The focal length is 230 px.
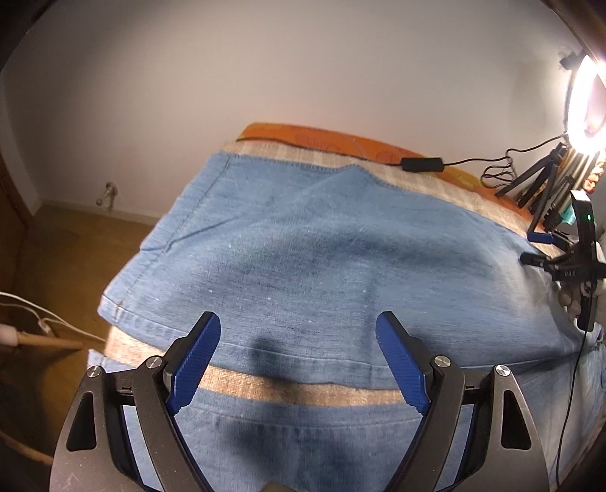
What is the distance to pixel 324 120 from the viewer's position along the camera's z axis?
1.137 feet

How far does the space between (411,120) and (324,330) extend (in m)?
0.364

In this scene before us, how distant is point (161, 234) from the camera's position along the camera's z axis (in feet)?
0.579

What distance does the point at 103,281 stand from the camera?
48.7cm

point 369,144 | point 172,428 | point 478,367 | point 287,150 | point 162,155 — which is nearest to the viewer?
point 172,428

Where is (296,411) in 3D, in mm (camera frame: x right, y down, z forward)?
(-1, 92, 113)

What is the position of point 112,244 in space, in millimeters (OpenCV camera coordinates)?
(-586, -26, 561)

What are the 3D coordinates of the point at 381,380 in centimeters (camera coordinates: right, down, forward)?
(5.3, 8.2, 12.7)

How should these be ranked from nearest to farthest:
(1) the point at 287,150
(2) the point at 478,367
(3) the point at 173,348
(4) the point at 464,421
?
(3) the point at 173,348, (4) the point at 464,421, (2) the point at 478,367, (1) the point at 287,150

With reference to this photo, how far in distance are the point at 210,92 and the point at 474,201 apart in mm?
477

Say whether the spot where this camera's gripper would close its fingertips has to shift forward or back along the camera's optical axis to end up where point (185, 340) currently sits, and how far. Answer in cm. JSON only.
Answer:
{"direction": "back", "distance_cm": 4.8}

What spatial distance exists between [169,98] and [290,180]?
0.340 metres

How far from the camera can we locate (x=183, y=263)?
0.153 m

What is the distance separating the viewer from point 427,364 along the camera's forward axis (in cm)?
6.8

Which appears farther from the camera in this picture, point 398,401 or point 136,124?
point 136,124

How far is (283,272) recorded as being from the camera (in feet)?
0.521

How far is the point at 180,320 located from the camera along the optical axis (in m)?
0.133

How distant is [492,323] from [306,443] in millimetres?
187

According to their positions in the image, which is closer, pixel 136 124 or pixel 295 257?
pixel 295 257

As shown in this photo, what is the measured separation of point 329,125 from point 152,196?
0.504m

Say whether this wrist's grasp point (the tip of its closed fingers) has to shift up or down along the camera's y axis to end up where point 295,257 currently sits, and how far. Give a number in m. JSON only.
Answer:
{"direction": "up", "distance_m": 0.031}

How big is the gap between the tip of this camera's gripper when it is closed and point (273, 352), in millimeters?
29

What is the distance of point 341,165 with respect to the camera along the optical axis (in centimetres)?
27.1

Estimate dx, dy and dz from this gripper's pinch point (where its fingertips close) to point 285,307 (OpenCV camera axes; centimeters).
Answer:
(-0.9, 0.1, 1.8)

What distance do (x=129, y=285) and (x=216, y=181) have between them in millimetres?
137

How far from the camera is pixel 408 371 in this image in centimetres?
7.1

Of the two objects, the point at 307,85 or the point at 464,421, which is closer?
the point at 464,421
